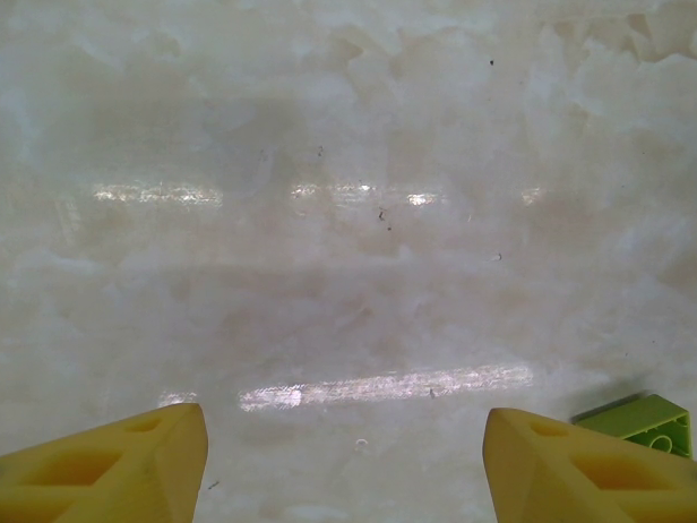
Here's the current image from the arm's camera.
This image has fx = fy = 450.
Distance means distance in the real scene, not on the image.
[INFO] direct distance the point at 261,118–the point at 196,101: 2.5 cm
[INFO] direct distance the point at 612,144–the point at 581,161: 1.8 cm
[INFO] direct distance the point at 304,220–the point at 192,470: 11.4 cm
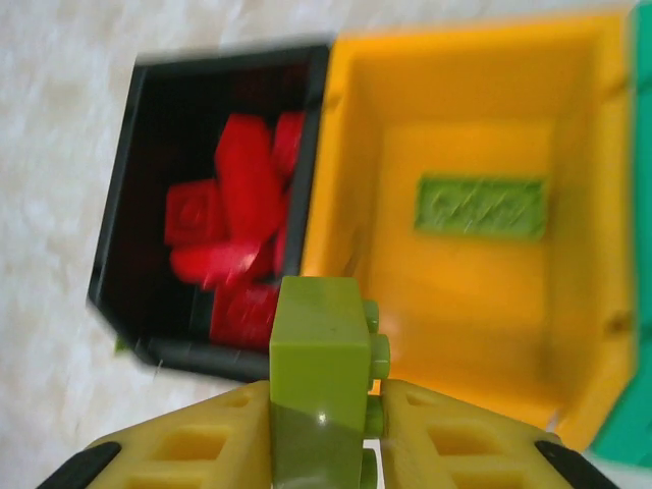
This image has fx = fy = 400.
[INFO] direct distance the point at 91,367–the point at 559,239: 32.5 cm
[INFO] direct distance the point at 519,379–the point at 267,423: 16.8 cm
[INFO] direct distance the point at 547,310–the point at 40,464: 36.8 cm
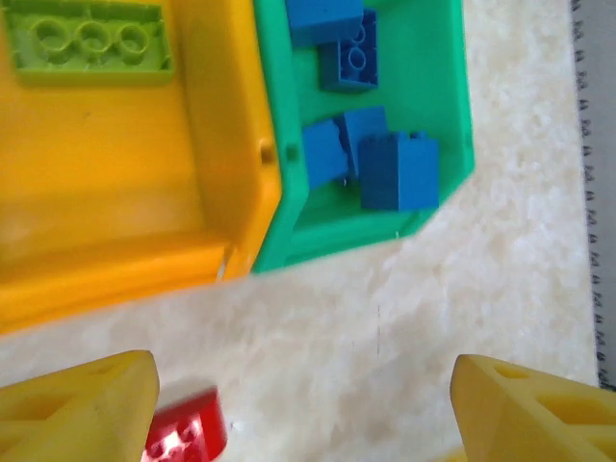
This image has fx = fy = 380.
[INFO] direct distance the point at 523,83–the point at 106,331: 40.3 cm
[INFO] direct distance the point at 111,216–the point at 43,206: 2.9 cm
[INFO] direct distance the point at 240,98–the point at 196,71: 4.9 cm
